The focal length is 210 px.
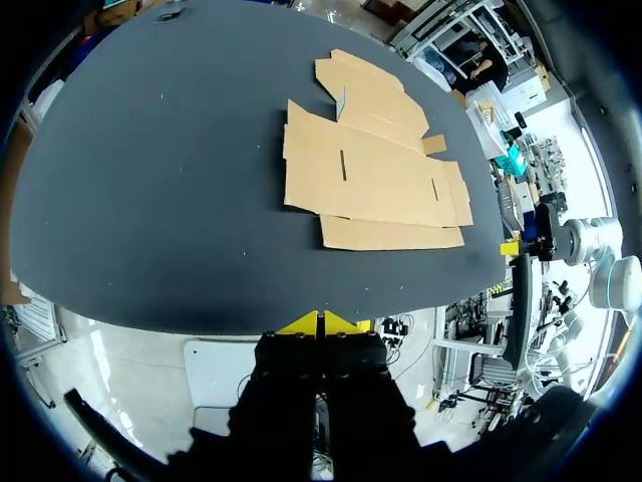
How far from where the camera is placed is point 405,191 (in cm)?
29.1

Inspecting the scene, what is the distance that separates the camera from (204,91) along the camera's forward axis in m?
0.185

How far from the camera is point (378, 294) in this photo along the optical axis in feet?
0.780

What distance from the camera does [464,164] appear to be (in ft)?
1.420

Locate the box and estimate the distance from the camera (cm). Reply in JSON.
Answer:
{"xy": [386, 183], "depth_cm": 27.5}

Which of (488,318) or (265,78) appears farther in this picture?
(488,318)

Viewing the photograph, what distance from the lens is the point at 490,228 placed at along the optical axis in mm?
445

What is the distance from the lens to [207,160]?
179 millimetres

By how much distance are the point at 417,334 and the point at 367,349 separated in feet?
4.964

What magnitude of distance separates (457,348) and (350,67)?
1.690m

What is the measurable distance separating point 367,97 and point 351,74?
61 mm

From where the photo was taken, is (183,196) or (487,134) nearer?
(183,196)

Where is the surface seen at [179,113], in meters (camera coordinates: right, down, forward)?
(-0.162, -0.138, 0.169)

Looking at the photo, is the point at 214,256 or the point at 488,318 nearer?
the point at 214,256

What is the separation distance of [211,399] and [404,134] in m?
1.093

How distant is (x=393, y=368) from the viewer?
1.129 metres

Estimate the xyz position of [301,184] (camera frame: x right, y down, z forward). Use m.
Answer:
(-0.021, -0.051, 0.206)

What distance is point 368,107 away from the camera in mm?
297
